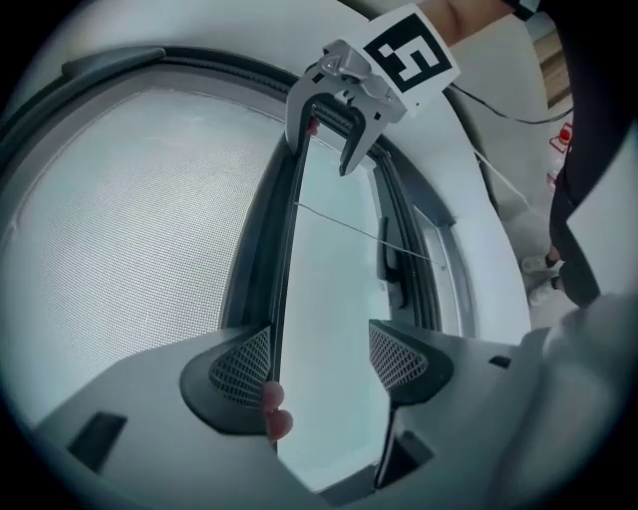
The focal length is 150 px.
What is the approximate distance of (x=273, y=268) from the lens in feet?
0.332

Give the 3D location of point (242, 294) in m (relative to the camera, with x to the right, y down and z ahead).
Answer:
(-0.047, 0.026, 0.085)

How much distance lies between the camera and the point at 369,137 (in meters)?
0.153

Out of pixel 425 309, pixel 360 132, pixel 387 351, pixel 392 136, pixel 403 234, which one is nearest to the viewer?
pixel 387 351

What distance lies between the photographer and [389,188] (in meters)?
0.343

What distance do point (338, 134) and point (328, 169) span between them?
0.377ft

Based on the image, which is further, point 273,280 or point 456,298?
point 456,298

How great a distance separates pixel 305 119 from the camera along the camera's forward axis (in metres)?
0.140

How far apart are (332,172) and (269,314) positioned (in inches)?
13.60

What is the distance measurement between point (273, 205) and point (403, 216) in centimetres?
29.0

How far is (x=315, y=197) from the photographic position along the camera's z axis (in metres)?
0.280

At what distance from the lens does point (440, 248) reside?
682 mm

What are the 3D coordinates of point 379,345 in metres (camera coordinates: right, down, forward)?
(0.039, 0.060, 0.085)

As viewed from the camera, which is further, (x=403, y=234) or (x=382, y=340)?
(x=403, y=234)

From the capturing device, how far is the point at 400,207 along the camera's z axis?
0.309m

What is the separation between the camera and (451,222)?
26.44 inches

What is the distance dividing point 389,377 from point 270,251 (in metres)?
0.113
